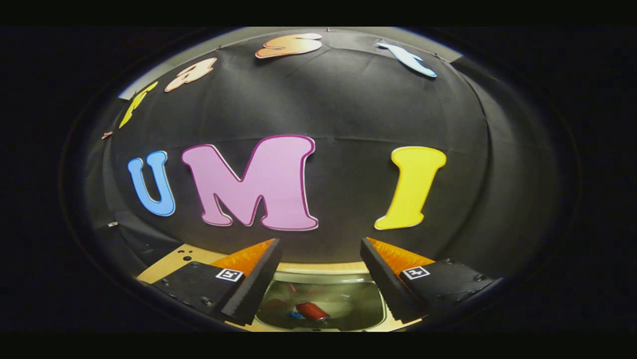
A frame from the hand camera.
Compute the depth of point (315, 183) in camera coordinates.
33.0 cm

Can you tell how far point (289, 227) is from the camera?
38.4 cm

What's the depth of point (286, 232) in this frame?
39.5 cm

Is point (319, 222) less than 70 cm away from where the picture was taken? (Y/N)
Y

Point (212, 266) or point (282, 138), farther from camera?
point (282, 138)

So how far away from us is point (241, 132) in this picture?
27.4 cm

